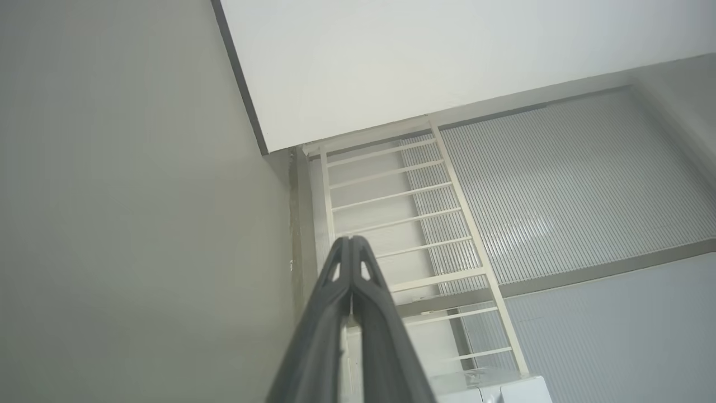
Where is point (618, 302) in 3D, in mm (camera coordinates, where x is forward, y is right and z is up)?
(1028, 1028, -420)

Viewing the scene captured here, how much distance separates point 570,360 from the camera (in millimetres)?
988

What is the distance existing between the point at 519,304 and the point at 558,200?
0.520m

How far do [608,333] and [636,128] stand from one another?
1033 millimetres

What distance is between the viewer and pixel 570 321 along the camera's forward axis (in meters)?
1.042

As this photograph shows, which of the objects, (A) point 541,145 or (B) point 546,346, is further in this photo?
(A) point 541,145

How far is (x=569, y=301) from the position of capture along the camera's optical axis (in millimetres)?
1071

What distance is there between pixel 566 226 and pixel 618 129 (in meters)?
0.640

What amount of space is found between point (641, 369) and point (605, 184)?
2.498 feet

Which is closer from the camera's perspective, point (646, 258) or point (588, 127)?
point (646, 258)

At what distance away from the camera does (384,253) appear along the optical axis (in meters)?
1.266

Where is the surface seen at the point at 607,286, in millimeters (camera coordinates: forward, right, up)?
(1061, 1008, -365)

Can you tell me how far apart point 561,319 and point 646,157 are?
90.5 centimetres

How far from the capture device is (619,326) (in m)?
0.994

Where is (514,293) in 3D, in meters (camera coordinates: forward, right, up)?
(1.129, 0.657, -0.408)

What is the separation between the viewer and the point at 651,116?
4.337 ft

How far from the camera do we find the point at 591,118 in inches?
54.82

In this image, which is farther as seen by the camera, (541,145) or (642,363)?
(541,145)

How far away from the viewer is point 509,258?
3.920ft

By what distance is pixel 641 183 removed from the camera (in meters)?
1.193

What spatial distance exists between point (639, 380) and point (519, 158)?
3.272 feet
